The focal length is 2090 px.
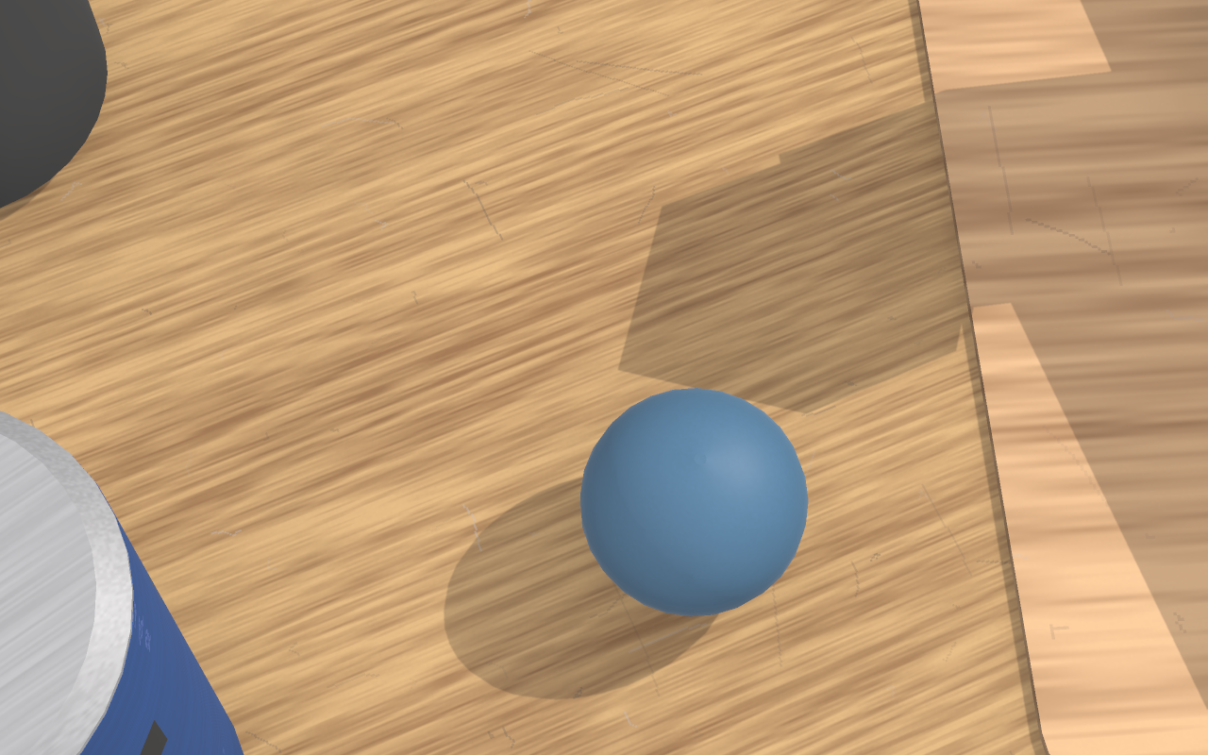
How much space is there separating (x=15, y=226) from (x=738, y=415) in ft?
0.537

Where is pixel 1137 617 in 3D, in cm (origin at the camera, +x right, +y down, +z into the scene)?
(10.4, 4.7, 40.5)

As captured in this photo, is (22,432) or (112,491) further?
(112,491)

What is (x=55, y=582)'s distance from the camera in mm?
279

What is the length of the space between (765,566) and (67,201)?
171mm

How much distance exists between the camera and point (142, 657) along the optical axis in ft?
0.946

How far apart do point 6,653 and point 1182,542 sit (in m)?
0.237

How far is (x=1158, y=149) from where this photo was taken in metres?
0.448

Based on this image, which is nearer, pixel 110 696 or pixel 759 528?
pixel 110 696

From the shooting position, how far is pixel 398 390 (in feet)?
1.393

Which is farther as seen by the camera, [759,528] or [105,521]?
[759,528]

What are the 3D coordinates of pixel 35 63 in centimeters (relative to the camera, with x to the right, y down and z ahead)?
(-11.1, -6.1, 40.7)

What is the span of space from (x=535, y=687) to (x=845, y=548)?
6.7 centimetres

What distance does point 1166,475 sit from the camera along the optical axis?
41.7cm

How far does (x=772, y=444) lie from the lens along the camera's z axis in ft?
1.249

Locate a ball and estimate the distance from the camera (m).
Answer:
[694, 502], 0.371 m

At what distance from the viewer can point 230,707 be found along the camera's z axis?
39.7cm

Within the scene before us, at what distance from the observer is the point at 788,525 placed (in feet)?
1.246
